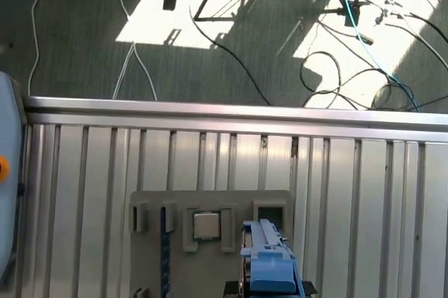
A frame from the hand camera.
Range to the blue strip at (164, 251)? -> about 37.8 cm
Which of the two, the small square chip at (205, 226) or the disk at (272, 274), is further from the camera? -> the small square chip
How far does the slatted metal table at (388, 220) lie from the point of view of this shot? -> about 39.0 cm
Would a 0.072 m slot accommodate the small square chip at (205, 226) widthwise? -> yes
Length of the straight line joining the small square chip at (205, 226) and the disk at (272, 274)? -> about 26.5 cm
